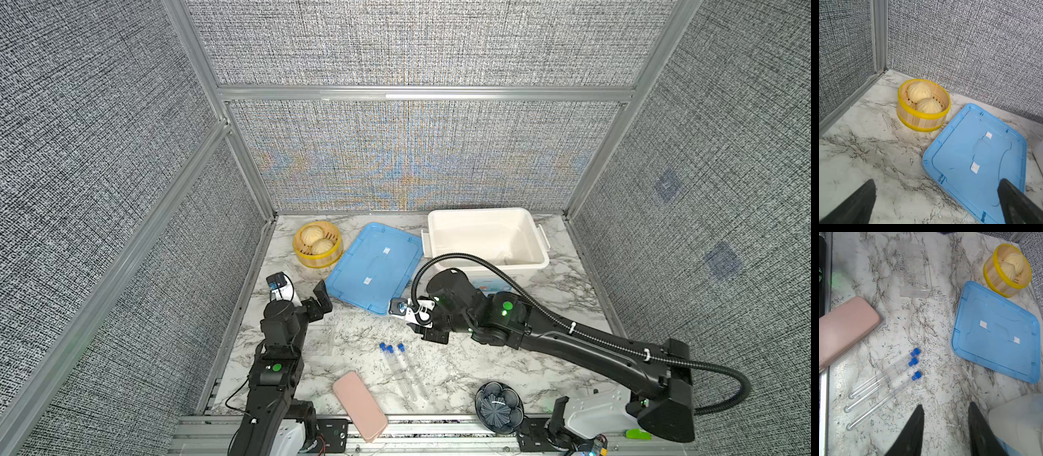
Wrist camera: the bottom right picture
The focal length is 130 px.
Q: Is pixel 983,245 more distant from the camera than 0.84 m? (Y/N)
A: N.
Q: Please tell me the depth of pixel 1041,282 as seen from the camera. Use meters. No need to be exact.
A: 0.49 m.
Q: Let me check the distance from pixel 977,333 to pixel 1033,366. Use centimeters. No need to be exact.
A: 24 cm.
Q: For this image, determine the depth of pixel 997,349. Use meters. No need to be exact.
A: 0.37 m.
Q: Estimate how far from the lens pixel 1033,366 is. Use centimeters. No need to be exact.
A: 40 cm.
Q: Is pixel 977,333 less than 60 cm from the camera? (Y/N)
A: Y.
